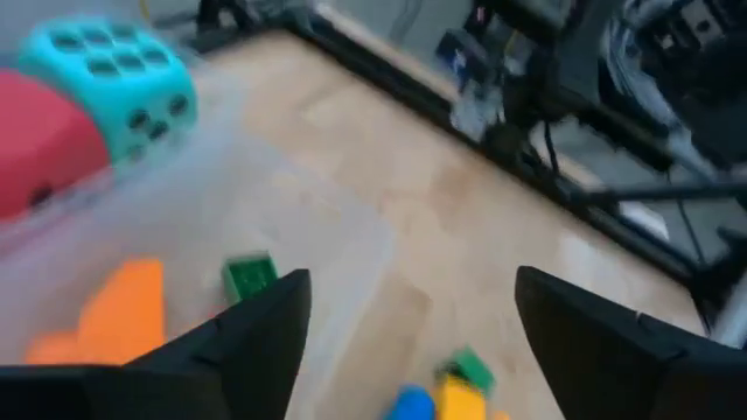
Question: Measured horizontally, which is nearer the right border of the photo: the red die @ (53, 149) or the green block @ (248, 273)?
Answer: The green block

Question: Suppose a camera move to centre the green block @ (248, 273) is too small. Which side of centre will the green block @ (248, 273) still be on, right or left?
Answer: Left

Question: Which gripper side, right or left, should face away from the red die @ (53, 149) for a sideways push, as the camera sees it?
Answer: Right

